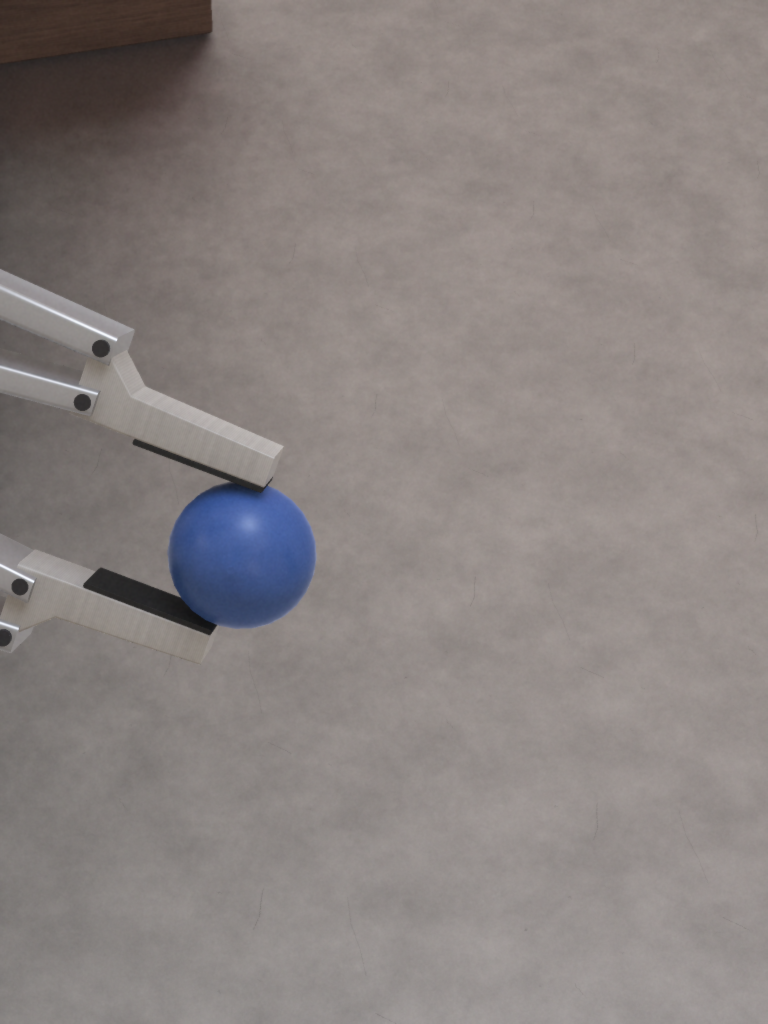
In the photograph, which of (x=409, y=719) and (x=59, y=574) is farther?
(x=409, y=719)

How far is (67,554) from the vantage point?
182.4 cm

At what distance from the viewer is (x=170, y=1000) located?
1474mm

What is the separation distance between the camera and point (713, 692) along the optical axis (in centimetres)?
170.8

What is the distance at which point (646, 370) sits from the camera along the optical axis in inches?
80.12

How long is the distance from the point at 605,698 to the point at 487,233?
68.6 centimetres

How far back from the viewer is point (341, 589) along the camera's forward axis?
1.79m

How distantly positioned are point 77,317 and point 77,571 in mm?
71

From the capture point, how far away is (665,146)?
234.9 cm

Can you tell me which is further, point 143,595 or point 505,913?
point 505,913

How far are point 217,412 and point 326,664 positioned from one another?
353mm

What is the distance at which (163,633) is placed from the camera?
550mm

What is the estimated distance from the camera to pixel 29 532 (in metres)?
1.84

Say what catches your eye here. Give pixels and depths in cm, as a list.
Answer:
- ball (241, 555): 53.5 cm

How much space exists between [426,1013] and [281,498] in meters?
0.99

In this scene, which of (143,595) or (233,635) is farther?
(233,635)

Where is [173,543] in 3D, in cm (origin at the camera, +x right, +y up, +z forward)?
(-5.6, -0.8, 54.6)

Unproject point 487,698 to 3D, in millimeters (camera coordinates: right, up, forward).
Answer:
(85, -153, 1700)
